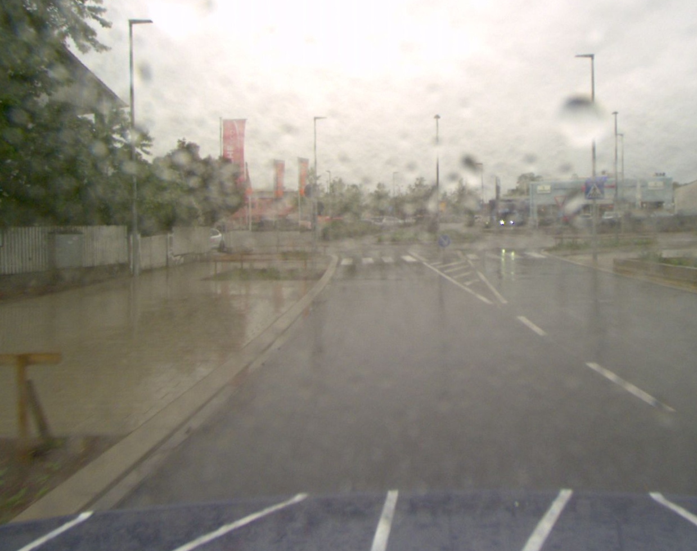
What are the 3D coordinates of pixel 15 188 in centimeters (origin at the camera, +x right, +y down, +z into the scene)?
(-825, -223, 1351)

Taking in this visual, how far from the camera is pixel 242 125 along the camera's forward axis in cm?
3063

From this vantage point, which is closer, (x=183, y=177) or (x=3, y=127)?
(x=3, y=127)

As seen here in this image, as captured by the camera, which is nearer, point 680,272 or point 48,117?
point 680,272

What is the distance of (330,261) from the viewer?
995 inches

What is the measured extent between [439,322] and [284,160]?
56.3 m

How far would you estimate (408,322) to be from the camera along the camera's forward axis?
355 inches

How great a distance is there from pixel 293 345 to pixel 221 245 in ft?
94.4

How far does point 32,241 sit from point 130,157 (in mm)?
4315

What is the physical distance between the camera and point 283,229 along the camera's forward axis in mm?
62427

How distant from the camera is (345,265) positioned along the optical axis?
76.4ft

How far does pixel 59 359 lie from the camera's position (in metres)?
7.08

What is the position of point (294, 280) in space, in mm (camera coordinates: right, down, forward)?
(-1630, 100, 16543)

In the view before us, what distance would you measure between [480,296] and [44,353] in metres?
8.10

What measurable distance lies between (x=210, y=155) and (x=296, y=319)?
17223 millimetres

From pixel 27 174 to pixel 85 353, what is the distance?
9373 millimetres

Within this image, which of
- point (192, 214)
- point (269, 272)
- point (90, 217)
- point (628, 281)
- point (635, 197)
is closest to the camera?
point (628, 281)

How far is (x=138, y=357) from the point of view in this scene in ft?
23.4

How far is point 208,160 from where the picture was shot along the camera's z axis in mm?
24506

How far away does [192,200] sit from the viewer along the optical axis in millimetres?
24922

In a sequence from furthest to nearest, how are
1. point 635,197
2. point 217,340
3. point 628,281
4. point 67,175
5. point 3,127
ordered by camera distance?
point 635,197
point 67,175
point 628,281
point 3,127
point 217,340

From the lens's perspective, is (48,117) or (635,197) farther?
(635,197)

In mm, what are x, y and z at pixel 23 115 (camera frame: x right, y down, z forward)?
(-8290, -4153, 13740)
